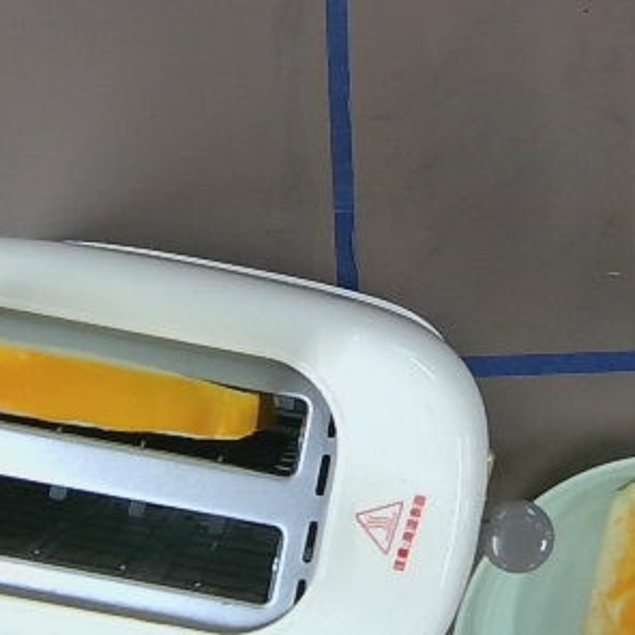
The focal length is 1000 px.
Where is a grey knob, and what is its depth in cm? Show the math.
Pixel: (515, 533)
Edges: (481, 537), (554, 537)
Apparent size = 554 - 481 = 73 px
Real size ≈ 2.5 cm
Distance = focal length × real size / apparent size = 1000 × 2.5 / 73 = 34.2 cm
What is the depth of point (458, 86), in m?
0.466
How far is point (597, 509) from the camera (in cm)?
47.5
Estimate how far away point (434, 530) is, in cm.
31.4
